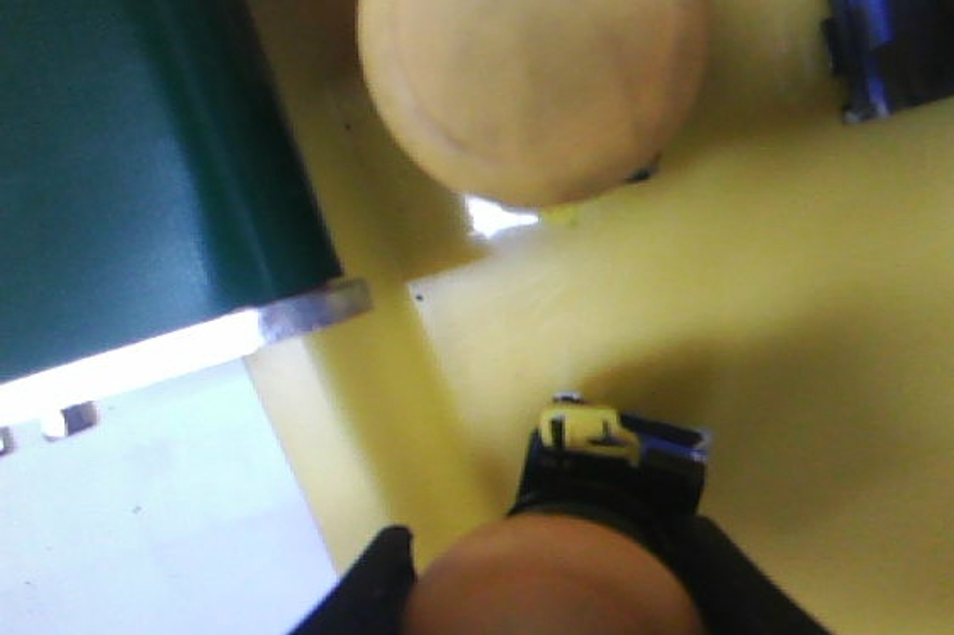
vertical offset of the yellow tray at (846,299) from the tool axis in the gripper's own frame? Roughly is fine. It's 2 centimetres up.
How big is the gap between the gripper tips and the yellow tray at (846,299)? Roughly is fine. It measures 9 centimetres.
